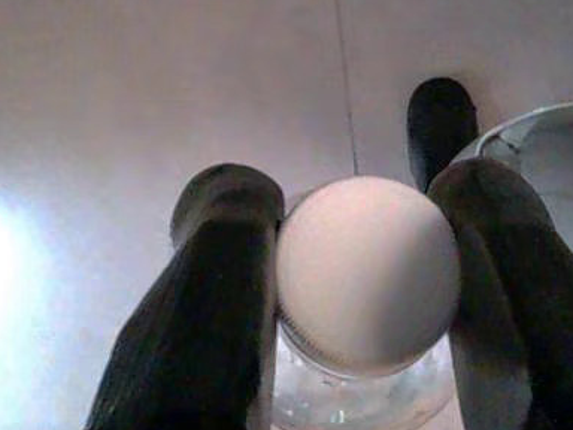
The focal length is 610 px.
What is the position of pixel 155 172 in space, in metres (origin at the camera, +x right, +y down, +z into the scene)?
(-0.147, -0.049, 0.693)

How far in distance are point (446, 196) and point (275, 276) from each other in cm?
3.0

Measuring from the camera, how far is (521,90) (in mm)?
579

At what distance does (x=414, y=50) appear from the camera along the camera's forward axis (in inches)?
23.55

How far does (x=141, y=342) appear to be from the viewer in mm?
65

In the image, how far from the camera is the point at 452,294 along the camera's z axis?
0.267 feet

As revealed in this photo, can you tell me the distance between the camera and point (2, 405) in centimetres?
81.0

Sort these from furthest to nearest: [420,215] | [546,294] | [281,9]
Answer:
[281,9] → [420,215] → [546,294]

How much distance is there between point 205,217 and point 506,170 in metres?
0.046

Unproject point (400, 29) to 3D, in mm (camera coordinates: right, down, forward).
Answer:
(116, -189, 596)

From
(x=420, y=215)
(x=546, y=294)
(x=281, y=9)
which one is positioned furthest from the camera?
(x=281, y=9)

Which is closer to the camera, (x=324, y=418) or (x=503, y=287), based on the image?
(x=503, y=287)

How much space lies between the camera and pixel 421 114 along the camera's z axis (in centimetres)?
58.7

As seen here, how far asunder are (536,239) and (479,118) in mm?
557

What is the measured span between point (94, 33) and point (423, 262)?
2.219 ft

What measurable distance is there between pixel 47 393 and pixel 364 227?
2.613ft

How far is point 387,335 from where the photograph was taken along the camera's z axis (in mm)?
79

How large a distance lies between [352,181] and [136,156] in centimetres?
63.5

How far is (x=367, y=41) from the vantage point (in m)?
0.608

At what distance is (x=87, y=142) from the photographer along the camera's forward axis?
70.9 centimetres

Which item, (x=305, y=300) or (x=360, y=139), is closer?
(x=305, y=300)

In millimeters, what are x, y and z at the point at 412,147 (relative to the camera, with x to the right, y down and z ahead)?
(126, -68, 598)

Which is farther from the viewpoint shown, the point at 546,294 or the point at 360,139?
the point at 360,139
